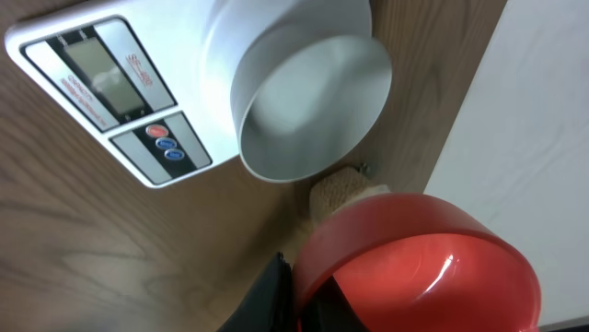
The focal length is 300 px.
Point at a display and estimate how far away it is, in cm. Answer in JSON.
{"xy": [86, 52], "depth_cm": 16.5}
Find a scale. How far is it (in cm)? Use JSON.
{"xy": [199, 82], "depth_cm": 20.7}
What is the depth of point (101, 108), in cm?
19.3
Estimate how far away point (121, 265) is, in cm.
34.5
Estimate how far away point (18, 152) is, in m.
0.201
